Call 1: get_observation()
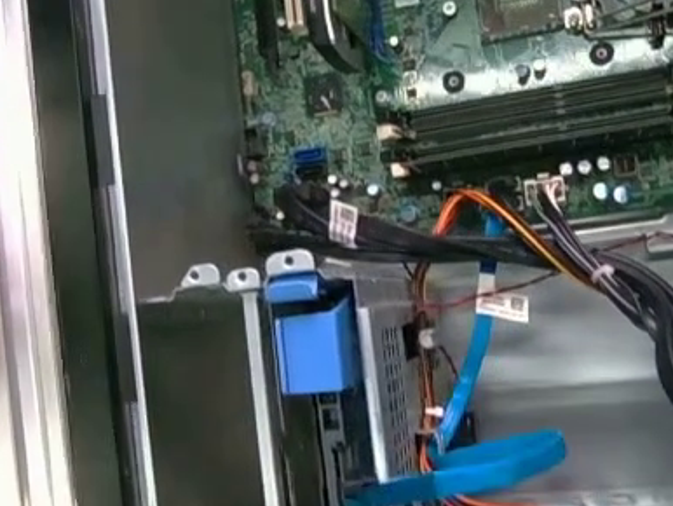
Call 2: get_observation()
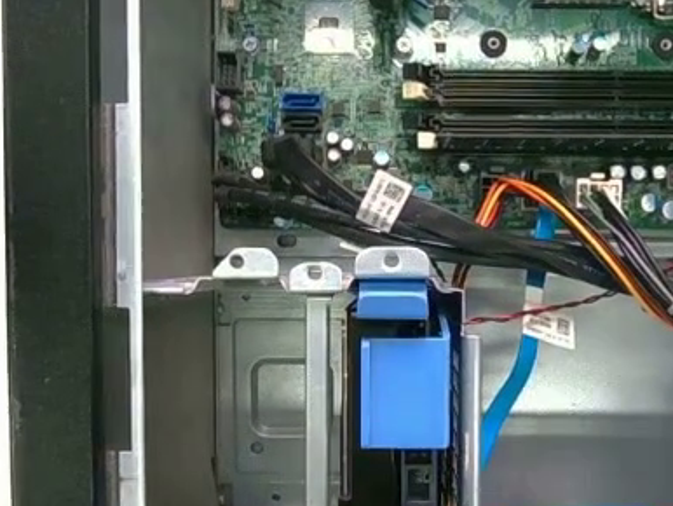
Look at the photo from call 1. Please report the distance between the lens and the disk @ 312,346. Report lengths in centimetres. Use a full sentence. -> The disk @ 312,346 has a depth from the camera of 23.5 cm.
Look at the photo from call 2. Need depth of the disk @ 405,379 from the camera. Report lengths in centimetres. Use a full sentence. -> The estimated depth of the disk @ 405,379 from the camera is 16.3 cm.
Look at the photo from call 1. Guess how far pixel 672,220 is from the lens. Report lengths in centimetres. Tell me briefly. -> Pixel 672,220 is at a depth of 33.5 cm.
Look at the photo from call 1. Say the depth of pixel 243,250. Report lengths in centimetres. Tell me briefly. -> Measured from the camera, pixel 243,250 is 37.6 cm away.
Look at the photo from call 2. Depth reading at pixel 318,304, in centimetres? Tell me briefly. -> The range from the camera to pixel 318,304 is 16.7 cm.
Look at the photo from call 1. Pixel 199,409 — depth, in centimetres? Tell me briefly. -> The camera is separated from pixel 199,409 by 31.6 cm.
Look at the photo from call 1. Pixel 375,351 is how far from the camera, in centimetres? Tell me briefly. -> The photo places pixel 375,351 at a depth of 24.5 cm.
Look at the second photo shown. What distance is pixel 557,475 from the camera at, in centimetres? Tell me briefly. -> The depth at pixel 557,475 is 31.5 cm.
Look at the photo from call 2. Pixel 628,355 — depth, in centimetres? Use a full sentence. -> From where the picture was taken, pixel 628,355 is about 31.3 cm away.
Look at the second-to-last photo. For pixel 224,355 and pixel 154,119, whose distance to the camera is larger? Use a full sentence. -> Between pixel 224,355 and pixel 154,119, the one lying at greater depth is pixel 224,355.
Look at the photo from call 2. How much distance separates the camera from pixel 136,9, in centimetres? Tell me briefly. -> Measured from the camera, pixel 136,9 is 16.0 cm away.
